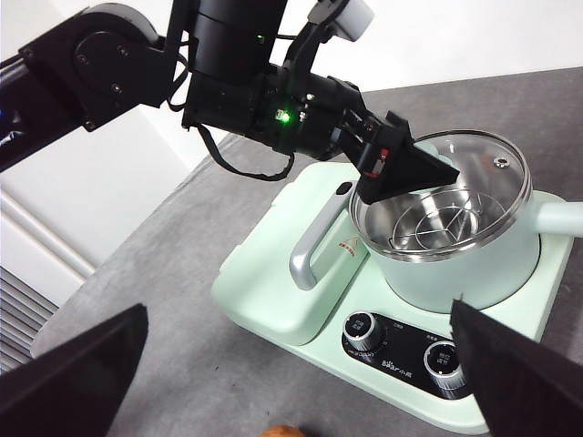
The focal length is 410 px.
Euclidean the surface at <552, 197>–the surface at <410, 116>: 14 inches
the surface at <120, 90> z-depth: 11 inches
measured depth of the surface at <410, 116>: 29 inches
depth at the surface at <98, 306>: 31 inches
